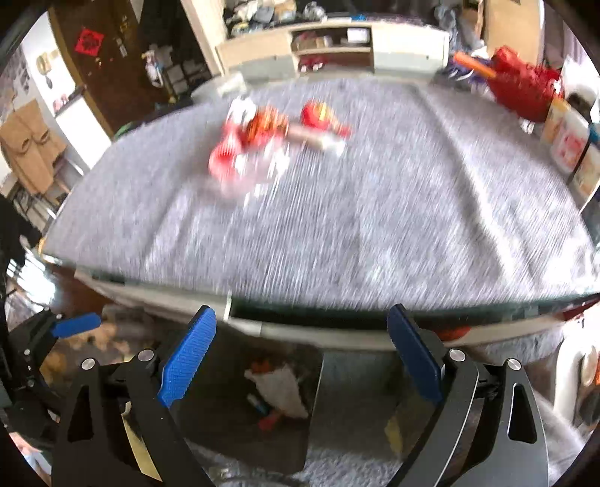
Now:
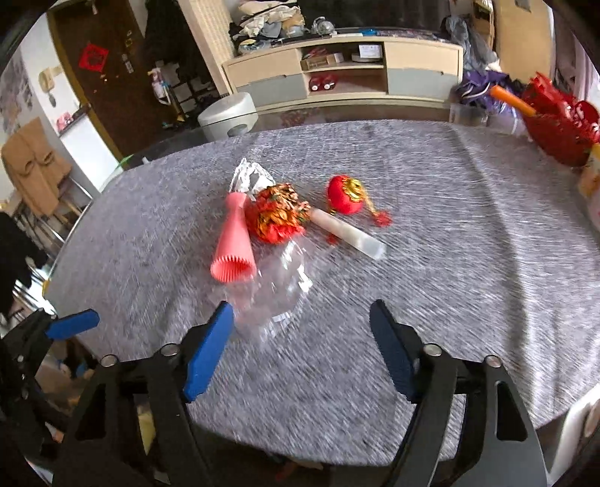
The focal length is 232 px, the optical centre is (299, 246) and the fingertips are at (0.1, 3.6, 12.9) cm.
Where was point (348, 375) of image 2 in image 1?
[316, 226]
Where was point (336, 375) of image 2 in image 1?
[305, 226]
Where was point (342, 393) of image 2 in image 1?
[310, 240]
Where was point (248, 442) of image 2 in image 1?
[225, 292]
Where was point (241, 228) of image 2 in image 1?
[234, 137]
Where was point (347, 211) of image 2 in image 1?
[316, 125]
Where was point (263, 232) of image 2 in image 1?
[250, 137]
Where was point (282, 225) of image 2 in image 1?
[265, 132]
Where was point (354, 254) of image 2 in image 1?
[321, 153]
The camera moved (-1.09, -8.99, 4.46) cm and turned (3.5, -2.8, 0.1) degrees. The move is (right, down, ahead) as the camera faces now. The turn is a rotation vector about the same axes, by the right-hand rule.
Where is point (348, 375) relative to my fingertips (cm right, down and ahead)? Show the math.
Same point in image 1: (316, 226)
Lens distortion: too large to triangulate
Depth by eye ~ 13.2 cm
Right of the camera ~ 3.2 cm
Down from the camera ~ 8.4 cm
Offset = (right, down, depth) - fingertips = (3.2, 8.4, 13.2) - (0.1, 3.6, 12.9) = (3.1, 4.8, 0.3) cm
Is that point where the fingertips would close? no
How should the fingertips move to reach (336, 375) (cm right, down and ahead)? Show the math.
Same point in image 1: (305, 226)
Lens distortion: too large to triangulate
Depth by eye ~ 13.3 cm
Right of the camera ~ 2.5 cm
Down from the camera ~ 8.5 cm
Offset = (right, down, depth) - fingertips = (2.5, 8.5, 13.3) - (0.1, 3.6, 12.9) = (2.4, 4.9, 0.4) cm
Is that point where the fingertips would close? no
